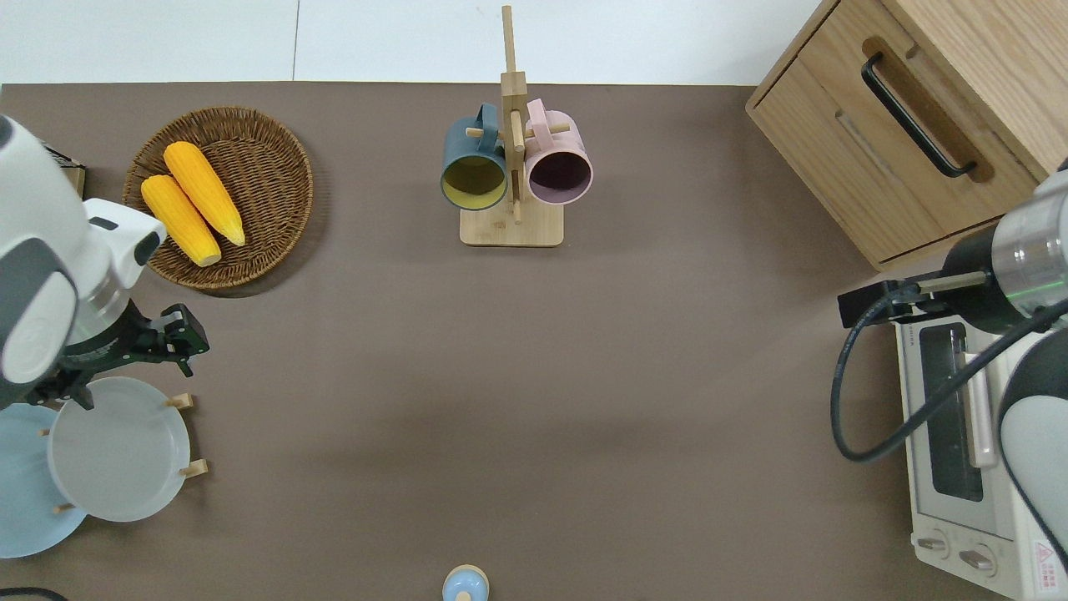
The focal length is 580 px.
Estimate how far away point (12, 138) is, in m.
0.332
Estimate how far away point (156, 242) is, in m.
0.490
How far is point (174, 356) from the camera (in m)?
0.570
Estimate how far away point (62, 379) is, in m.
0.541
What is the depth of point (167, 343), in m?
0.567
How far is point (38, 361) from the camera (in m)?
0.348
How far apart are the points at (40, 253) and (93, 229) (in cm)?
8.7
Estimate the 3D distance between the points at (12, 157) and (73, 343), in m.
0.179
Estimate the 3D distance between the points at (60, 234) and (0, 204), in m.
0.048
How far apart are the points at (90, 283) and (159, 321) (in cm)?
12.9
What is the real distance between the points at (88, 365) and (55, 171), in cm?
19.1
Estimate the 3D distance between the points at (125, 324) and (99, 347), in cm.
2.5
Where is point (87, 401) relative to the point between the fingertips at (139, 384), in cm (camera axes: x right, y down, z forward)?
-3.0, 1.2, -3.2
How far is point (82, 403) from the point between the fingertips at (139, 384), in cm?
5.0
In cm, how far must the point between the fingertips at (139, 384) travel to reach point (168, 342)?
6.6
